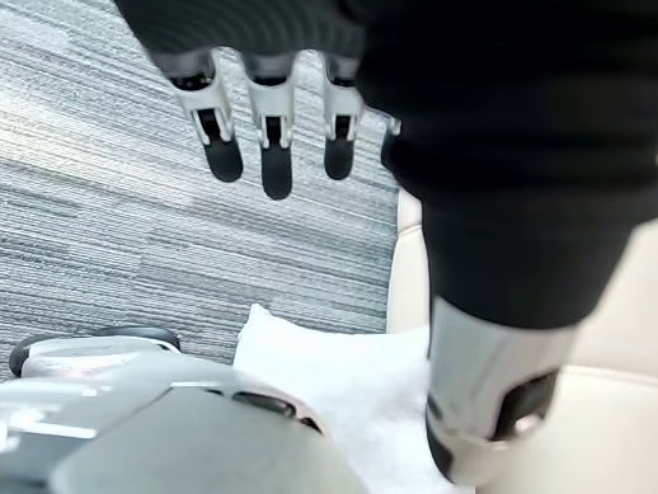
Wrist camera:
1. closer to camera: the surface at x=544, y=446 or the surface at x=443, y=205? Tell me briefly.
Looks like the surface at x=443, y=205.
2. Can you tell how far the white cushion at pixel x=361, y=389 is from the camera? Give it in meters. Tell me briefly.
Depth: 0.356 m.
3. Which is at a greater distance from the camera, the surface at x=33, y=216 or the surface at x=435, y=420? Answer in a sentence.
The surface at x=33, y=216 is farther.
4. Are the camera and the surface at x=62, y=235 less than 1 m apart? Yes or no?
Yes.
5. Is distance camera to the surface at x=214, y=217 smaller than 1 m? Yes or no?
Yes.
